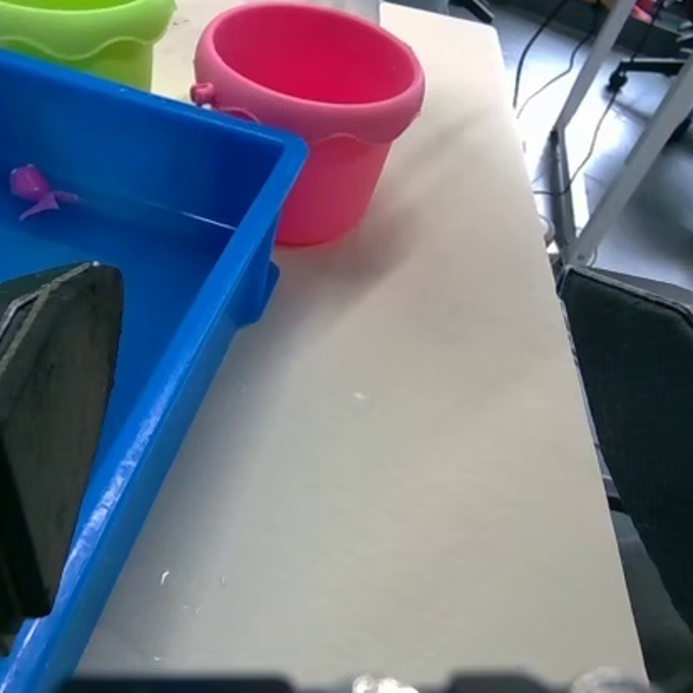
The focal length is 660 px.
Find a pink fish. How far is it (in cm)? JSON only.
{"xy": [29, 186], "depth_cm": 33.4}
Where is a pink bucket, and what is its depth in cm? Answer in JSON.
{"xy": [312, 71], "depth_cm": 39.9}
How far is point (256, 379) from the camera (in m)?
0.310
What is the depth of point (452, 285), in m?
0.390
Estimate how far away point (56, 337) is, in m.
0.070
